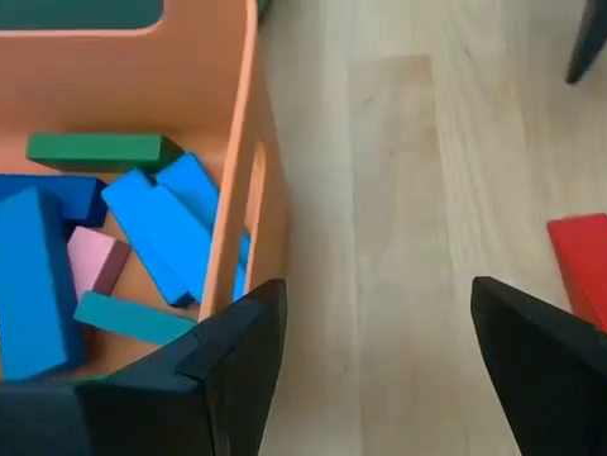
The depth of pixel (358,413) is 18.1 centimetres.
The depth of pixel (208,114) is 21.3 centimetres.
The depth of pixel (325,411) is 18.4 centimetres.
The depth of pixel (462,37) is 23.2 centimetres.
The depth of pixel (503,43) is 22.6 centimetres.
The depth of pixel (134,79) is 19.8 centimetres.
